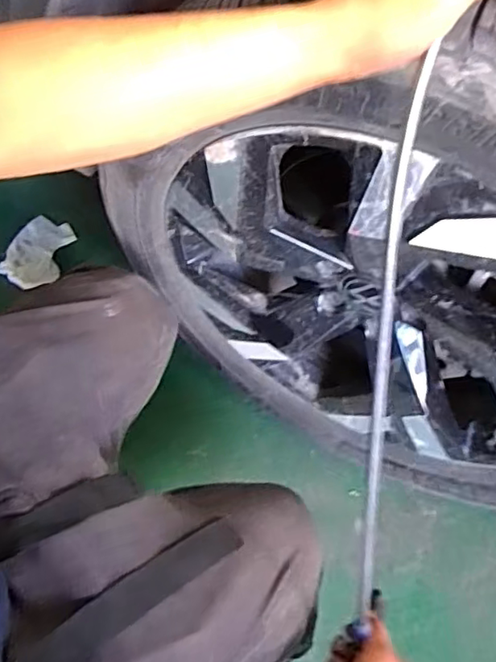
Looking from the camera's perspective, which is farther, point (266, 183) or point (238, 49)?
point (266, 183)

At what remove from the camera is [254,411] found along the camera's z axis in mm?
977

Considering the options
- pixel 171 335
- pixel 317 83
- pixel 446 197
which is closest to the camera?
pixel 317 83

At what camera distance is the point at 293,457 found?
0.972m

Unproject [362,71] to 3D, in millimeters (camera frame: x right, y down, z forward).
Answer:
(71, -164, 343)

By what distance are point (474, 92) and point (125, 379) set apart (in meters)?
0.444

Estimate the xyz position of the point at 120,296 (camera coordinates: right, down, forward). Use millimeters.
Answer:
(-151, -46, 671)

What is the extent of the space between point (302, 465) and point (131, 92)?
74.4 cm

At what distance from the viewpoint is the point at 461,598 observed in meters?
0.911

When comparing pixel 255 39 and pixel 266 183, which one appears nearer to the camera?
pixel 255 39

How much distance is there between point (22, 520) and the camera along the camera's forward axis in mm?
519

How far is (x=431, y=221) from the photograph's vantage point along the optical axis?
496 mm

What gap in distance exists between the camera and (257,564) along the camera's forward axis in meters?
0.610

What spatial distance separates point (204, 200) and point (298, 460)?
1.620ft

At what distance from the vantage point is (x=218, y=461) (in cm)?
94.5

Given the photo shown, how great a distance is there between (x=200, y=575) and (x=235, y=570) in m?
0.037

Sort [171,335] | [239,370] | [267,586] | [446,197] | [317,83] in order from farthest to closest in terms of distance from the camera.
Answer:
[239,370] → [171,335] → [267,586] → [446,197] → [317,83]

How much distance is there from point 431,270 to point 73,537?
1.441 feet

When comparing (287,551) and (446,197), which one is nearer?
(446,197)

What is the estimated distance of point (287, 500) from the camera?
686mm

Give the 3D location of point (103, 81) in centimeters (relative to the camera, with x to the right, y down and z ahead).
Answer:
(-8.7, -14.9, 31.9)

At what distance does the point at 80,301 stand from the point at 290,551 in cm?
33.8

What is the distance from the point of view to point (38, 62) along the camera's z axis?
1.019 ft
